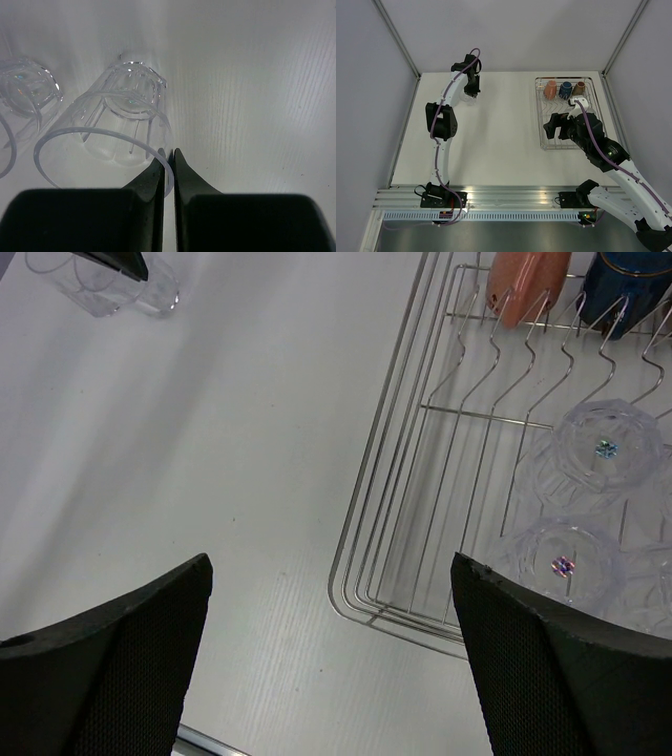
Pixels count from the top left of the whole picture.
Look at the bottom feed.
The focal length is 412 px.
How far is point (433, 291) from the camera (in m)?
0.459
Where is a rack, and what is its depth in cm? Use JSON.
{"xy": [357, 566], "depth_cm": 39.8}
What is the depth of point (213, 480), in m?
0.460
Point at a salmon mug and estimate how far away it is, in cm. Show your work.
Pixel: (524, 284)
Opposite edges: (486, 289), (560, 289)
Size in pixels = 560 - 486 = 74 px
Physical size ~ 6.5 cm
Depth = focal length * physical size / size in pixels = 412 * 6.5 / 74 = 36.2 cm
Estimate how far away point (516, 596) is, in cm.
10.1
